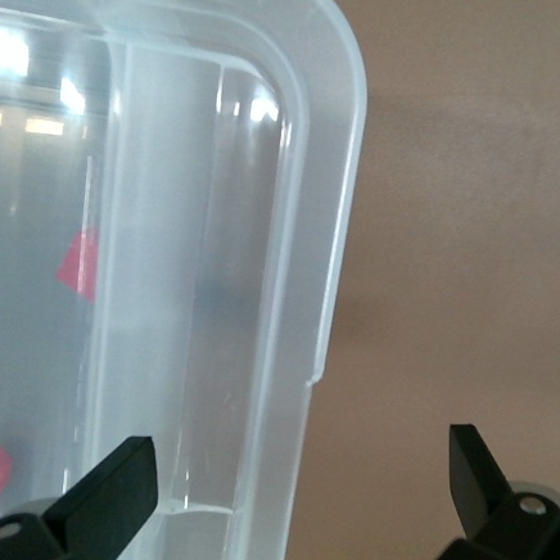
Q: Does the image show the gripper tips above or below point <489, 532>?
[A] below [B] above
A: [B]
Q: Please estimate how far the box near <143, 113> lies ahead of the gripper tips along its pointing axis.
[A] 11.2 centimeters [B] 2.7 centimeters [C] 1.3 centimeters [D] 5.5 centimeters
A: [A]
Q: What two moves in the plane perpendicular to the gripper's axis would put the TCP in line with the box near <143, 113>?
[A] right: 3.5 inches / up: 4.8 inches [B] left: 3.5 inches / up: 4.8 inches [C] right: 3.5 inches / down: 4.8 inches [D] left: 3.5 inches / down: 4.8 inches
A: [B]
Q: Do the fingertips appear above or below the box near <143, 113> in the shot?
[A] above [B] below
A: [B]
